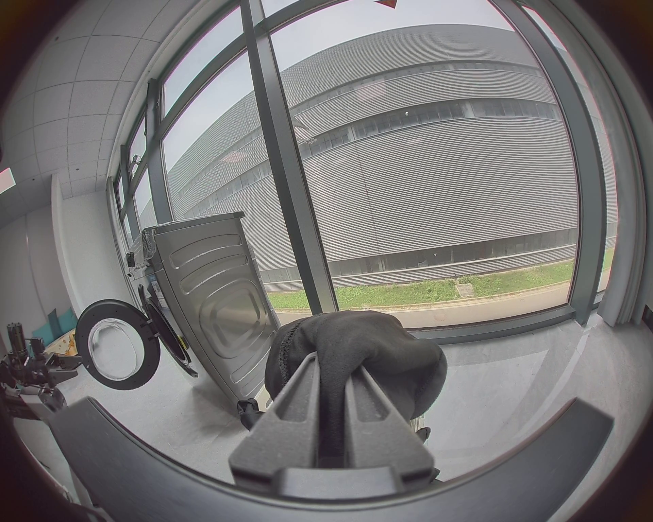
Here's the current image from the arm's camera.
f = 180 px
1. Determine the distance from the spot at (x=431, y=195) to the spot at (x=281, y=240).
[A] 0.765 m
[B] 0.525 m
A
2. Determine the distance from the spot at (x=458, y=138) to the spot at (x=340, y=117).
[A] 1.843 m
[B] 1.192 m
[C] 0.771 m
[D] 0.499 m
D
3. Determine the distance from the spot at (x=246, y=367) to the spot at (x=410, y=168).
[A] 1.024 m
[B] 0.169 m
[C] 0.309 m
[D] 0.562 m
A
